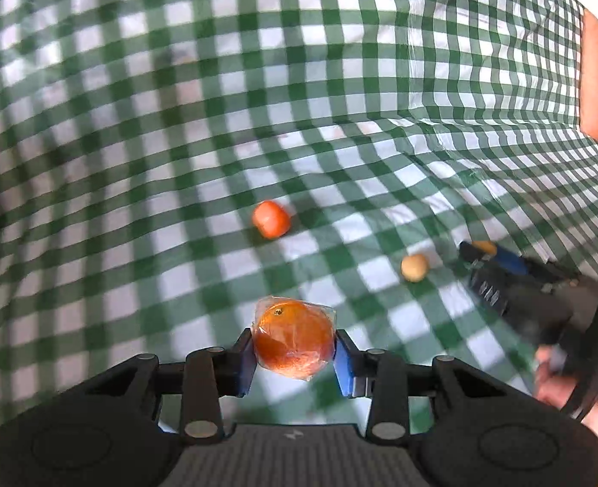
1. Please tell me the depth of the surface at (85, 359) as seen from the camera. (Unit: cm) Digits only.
21.7
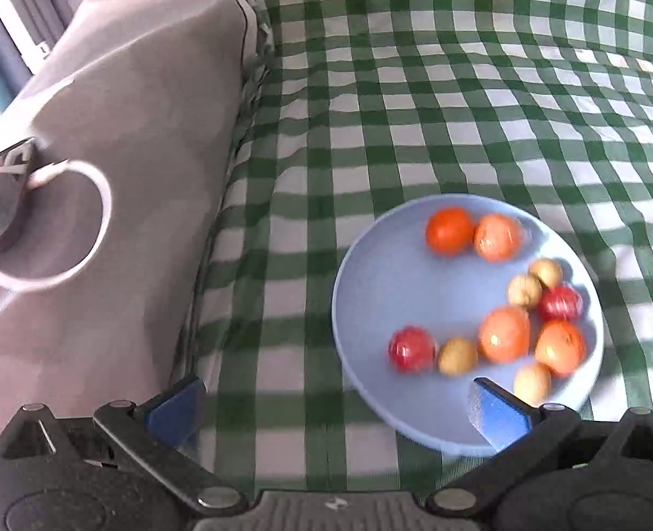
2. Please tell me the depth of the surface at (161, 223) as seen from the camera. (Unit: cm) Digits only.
23.7
